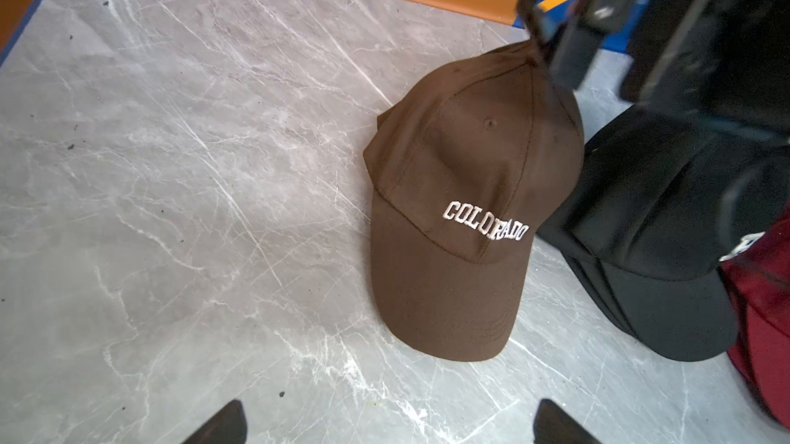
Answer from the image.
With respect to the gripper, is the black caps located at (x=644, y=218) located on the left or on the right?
From what I can see, right.
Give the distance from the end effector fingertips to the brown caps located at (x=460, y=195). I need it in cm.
Around 17.3 centimetres, I'd say.
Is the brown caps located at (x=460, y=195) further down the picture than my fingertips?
No.
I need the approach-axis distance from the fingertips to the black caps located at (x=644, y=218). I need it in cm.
18.6 centimetres ahead.
